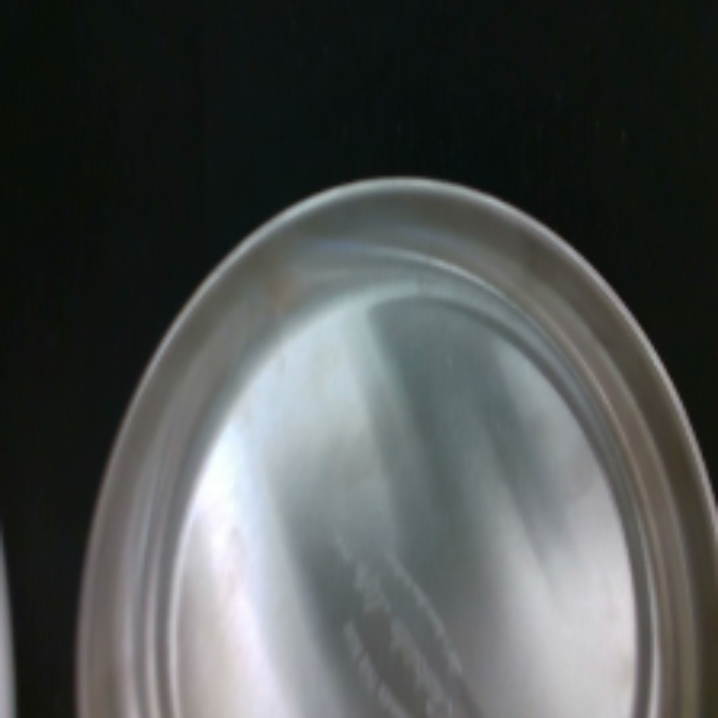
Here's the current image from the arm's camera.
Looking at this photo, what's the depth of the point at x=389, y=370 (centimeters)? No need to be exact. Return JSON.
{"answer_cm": 22}

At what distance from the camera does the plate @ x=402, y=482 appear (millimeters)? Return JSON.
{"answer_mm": 218}

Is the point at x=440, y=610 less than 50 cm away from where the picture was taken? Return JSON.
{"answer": true}

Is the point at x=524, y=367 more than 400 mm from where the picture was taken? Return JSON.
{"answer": false}

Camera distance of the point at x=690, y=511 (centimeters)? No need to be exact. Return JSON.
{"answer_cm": 21}

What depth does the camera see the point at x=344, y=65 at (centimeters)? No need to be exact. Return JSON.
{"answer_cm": 22}

